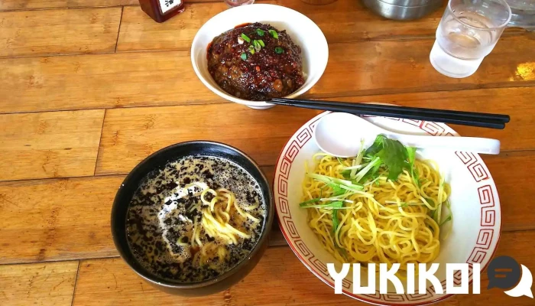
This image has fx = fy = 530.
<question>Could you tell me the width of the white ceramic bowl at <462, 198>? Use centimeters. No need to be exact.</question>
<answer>~20 centimeters</answer>
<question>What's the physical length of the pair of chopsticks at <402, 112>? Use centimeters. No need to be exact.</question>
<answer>~23 centimeters</answer>
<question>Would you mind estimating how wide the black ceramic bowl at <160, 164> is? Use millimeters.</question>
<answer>~134 millimeters</answer>
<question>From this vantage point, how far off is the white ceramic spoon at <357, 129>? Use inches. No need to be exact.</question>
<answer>~21 inches</answer>
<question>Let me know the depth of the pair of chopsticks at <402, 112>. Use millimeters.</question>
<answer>~505 millimeters</answer>
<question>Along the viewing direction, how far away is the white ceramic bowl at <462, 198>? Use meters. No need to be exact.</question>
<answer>~0.49 meters</answer>
